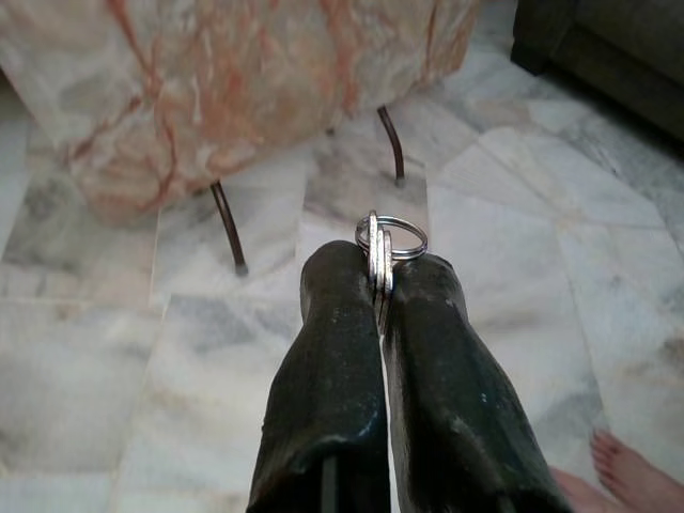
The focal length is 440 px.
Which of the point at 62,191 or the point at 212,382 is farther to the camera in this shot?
the point at 62,191

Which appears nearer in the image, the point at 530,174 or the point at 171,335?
the point at 171,335

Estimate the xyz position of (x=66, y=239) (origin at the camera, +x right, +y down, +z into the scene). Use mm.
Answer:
(-605, -37, 940)

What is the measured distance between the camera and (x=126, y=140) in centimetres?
60.3

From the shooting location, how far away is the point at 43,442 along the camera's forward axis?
2.325 feet

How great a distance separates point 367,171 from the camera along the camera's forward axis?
3.681 feet

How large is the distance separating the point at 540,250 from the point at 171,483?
0.887 meters

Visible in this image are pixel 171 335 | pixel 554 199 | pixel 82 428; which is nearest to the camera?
pixel 82 428

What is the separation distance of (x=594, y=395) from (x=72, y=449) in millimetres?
939

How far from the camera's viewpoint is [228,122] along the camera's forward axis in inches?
27.32

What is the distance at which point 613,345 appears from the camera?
2.906 feet

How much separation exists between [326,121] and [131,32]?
0.386 metres

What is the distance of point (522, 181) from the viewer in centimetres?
114.1

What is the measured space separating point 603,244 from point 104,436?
112.1 centimetres

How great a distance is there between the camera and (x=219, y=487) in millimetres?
696

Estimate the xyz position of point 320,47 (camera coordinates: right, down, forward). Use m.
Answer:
(-0.040, -0.351, 0.722)

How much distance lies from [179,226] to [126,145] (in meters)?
0.385

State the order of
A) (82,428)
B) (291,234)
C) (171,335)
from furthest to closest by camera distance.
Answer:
(291,234)
(171,335)
(82,428)

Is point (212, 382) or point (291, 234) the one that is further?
point (291, 234)

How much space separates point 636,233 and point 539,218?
242 millimetres

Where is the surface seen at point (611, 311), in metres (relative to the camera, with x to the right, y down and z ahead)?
(0.580, 0.118, 0.929)

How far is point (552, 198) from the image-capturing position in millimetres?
1110

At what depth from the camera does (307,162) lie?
1121 mm
